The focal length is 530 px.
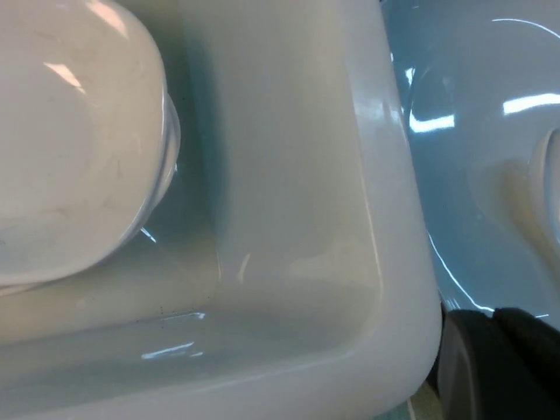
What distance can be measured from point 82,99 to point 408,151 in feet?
0.47

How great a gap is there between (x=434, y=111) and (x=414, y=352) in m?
0.23

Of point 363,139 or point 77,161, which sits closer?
point 363,139

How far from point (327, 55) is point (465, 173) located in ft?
0.67

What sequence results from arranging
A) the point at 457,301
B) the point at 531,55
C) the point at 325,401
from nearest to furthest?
the point at 325,401 < the point at 457,301 < the point at 531,55

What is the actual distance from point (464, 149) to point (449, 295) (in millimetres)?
97

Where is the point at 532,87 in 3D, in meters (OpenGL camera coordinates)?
(0.178, 0.086, -0.374)

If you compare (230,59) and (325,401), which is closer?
(325,401)

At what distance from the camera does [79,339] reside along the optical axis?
0.24 metres

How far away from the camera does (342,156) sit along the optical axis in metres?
0.17

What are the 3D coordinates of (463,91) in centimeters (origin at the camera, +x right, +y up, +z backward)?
(12.2, 7.9, -35.3)

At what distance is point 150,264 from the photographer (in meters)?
0.27

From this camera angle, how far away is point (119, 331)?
9.86 inches

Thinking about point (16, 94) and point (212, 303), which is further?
point (212, 303)

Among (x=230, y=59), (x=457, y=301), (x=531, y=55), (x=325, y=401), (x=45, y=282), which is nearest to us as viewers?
(x=325, y=401)

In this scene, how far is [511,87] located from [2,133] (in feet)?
1.04

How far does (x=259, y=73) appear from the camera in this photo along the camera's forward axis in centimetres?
21.2

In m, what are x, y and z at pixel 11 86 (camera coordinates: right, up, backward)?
(-0.111, 0.051, -0.220)

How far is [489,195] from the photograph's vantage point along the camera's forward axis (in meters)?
0.34

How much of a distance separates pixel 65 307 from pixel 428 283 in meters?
0.17

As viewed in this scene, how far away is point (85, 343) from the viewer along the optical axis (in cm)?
23.6

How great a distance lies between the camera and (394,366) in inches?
5.79

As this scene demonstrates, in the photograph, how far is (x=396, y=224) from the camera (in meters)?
0.16
